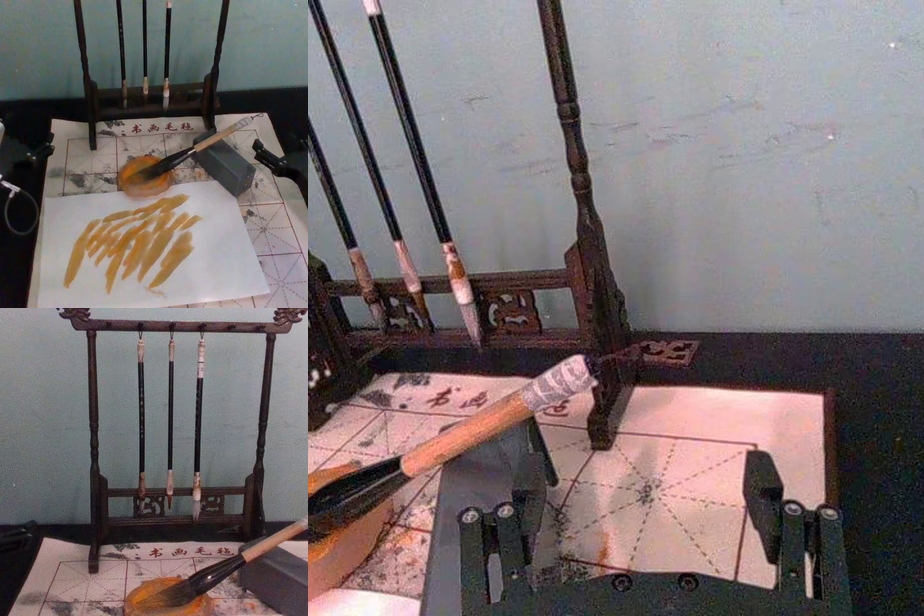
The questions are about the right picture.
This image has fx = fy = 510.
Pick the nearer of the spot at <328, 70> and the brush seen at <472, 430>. brush seen at <472, 430>
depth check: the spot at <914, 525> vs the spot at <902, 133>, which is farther spot at <902, 133>
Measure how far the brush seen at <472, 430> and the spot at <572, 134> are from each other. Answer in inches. 6.7
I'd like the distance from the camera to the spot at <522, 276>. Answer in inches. 13.6
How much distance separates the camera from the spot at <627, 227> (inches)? 17.0
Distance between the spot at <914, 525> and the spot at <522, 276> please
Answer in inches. 10.5
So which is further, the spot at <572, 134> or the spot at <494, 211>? spot at <494, 211>
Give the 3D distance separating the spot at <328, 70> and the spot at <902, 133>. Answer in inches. 18.7
